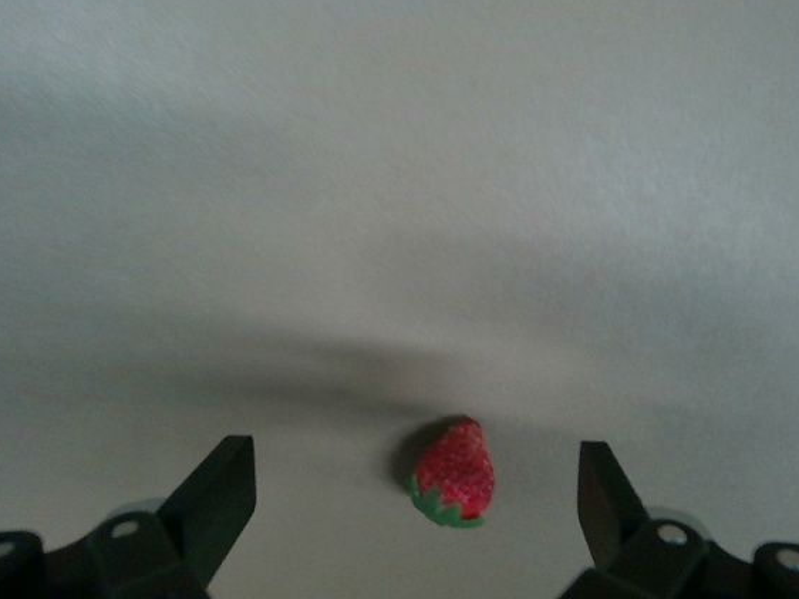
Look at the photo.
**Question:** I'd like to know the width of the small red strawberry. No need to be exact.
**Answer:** I'd say 27 millimetres.

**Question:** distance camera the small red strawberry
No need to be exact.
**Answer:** Somewhere near 190 millimetres.

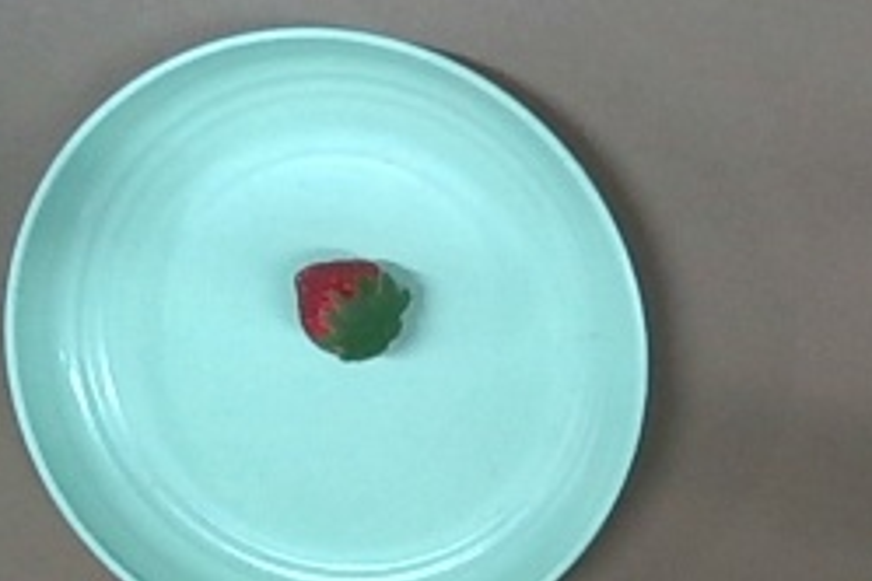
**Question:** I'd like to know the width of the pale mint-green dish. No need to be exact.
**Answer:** I'd say 198 millimetres.

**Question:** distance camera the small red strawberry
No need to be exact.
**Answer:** Somewhere near 400 millimetres.

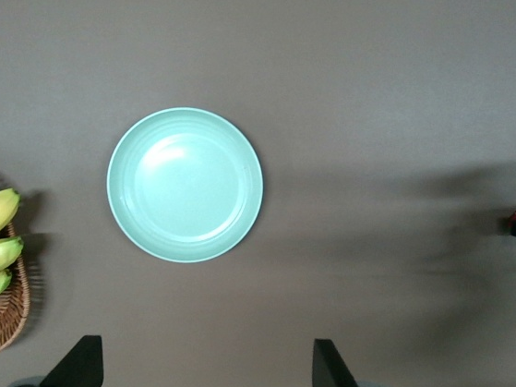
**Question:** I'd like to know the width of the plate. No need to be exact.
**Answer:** I'd say 199 millimetres.

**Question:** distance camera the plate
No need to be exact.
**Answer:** Somewhere near 474 millimetres.

